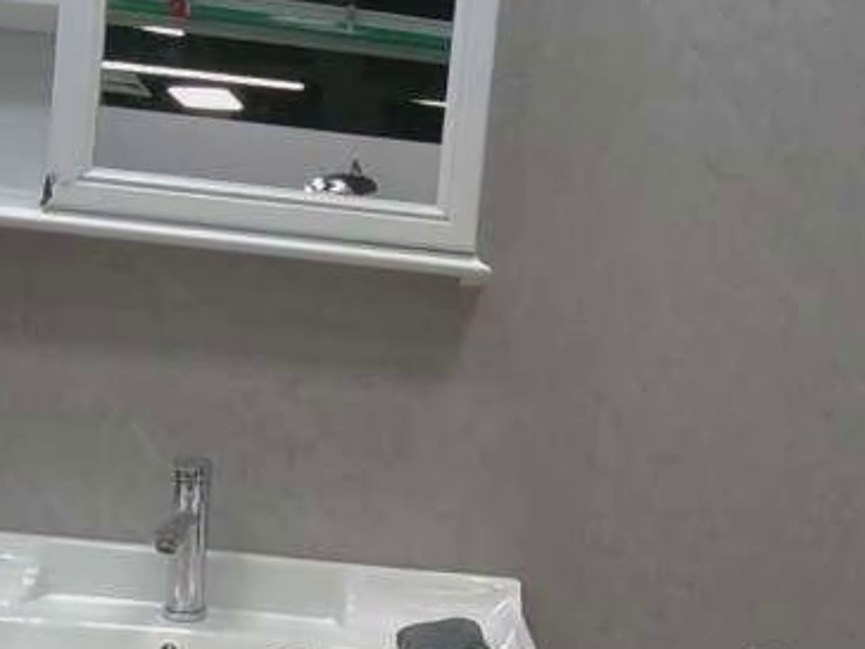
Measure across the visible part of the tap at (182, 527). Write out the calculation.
True size ≈ 19.5 cm
Edge pixels: (178, 621), (186, 458)
Size in the image = √((186 − 178)² + (621 − 458)²) = 163 px
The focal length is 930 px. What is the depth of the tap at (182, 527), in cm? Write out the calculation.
Depth = focal length × true size / size in the image = 930 × 19.5 / 163 = 111.3 cm
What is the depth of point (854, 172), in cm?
116.1
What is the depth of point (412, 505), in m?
1.167
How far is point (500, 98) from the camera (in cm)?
113.2
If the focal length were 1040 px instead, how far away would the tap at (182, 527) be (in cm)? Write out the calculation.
Depth = focal length × true size / size in the image = 1040 × 19.5 / 163 = 124.4 cm
